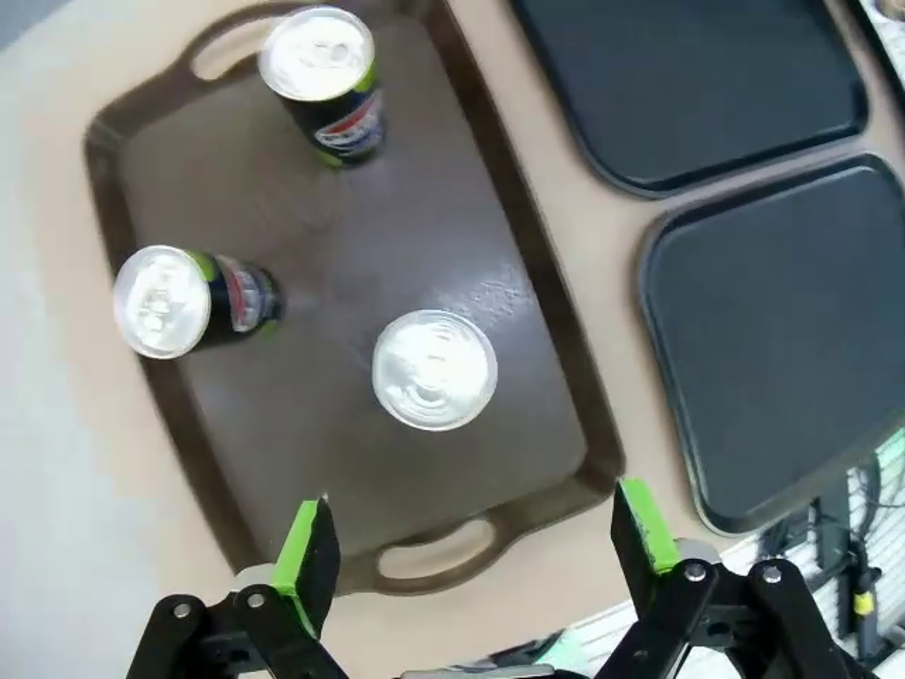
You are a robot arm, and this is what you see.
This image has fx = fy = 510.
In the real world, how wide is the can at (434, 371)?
5.3 cm or so.
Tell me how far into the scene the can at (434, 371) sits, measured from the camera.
21.6 cm or so.
